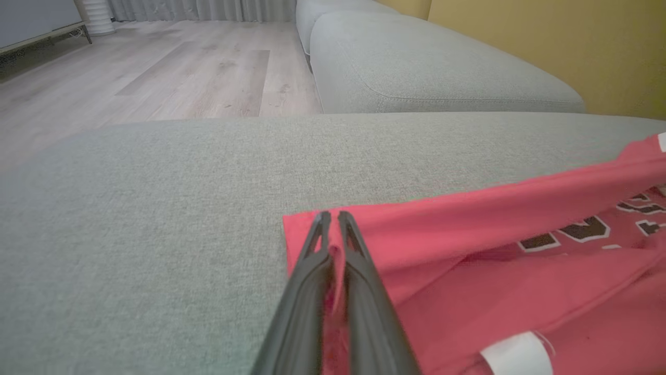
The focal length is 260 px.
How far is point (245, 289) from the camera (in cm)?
13.4
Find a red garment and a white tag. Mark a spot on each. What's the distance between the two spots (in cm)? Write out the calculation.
Red garment: pixel (484, 282), depth ≈ 14.1 cm
White tag: pixel (516, 355), depth ≈ 10.7 cm
Difference in the image plane ≈ 2.3 cm
Depth difference = 14.1 − 10.7 = 3.4 cm
Straight-line distance = √(difference in the image plane² + depth difference²) = √(2.3² + 3.4²) = 4.1 cm
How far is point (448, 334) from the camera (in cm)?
12.0
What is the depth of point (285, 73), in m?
1.559
